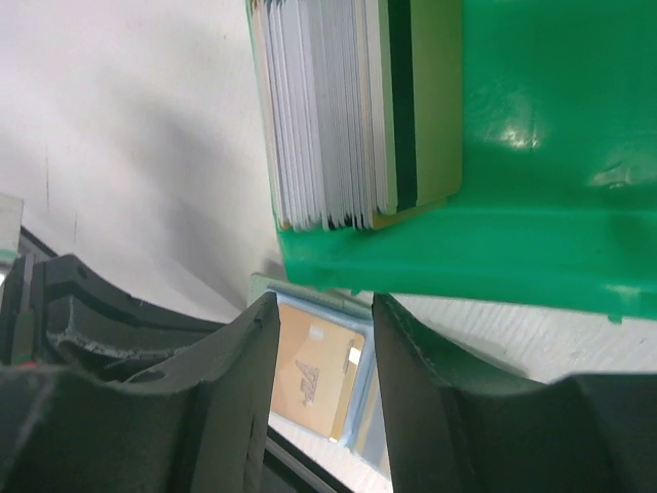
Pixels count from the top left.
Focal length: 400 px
What's the depth to pixel x=213, y=280?
[1] 11.1 in
[2] 45.0 in
[3] 22.3 in
[4] 90.7 in
Answer:
1
Depth-wise, pixel x=298, y=405 or pixel x=485, y=133: which comes first?
[1] pixel x=485, y=133
[2] pixel x=298, y=405
Answer:
1
Based on this photo, what's the distance between pixel x=485, y=133 and pixel x=187, y=365?
[1] 5.9 in
[2] 9.3 in
Answer:
1
Need depth of pixel x=215, y=203 from the camera.
[1] 6.0 in
[2] 10.2 in
Answer:
2
